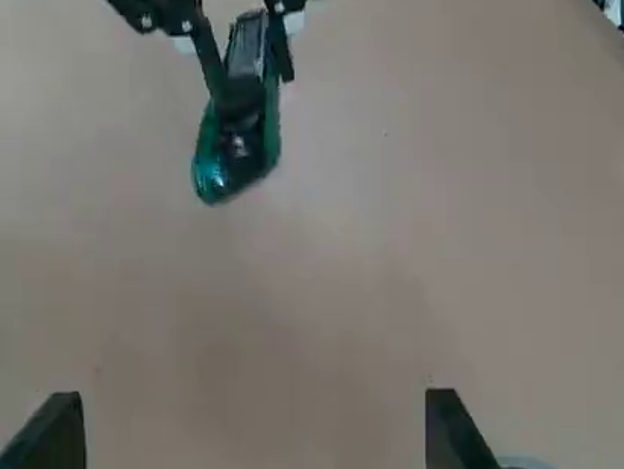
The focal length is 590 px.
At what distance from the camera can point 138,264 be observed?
65.9 centimetres

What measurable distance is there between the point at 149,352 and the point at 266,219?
0.188 m

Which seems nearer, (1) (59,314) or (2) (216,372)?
(2) (216,372)

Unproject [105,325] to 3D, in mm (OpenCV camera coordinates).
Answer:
(-225, 99, 641)

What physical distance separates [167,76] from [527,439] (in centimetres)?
57.3

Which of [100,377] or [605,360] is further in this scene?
[100,377]

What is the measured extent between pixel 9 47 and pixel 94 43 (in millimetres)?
131

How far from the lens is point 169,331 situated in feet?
2.063

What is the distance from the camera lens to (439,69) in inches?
26.92

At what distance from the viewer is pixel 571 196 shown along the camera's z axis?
0.615 metres

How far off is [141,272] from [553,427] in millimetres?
441

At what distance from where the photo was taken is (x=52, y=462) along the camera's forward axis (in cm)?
12.4

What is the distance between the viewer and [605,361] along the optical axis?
563mm

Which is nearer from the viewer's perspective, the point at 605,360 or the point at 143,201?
the point at 605,360

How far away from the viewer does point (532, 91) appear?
2.160 feet

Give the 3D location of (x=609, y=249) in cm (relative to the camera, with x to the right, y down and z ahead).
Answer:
(29.5, 1.4, 59.4)

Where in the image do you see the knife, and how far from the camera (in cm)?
[233,131], 26.2 cm

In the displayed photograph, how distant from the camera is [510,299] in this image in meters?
0.591
